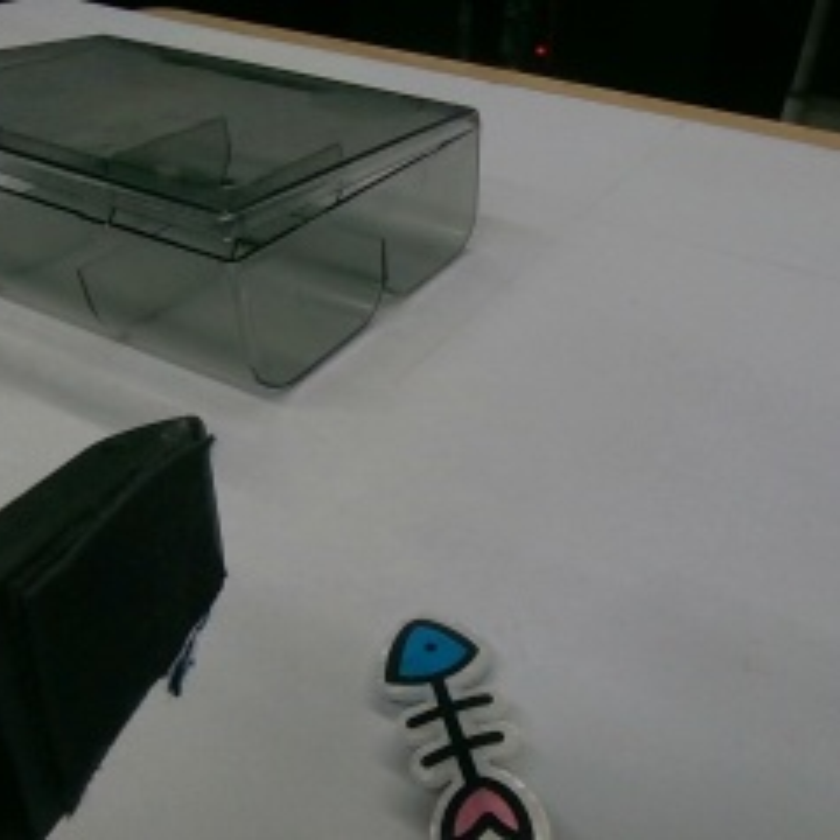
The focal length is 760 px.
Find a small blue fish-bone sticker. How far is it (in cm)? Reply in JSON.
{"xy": [435, 652], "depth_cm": 14.5}
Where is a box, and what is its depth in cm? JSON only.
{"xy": [197, 201], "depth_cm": 17.9}
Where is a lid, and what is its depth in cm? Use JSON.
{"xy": [12, 96], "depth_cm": 28.7}
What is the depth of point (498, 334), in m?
0.241
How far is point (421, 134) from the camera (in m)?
0.234
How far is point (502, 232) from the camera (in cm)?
29.8
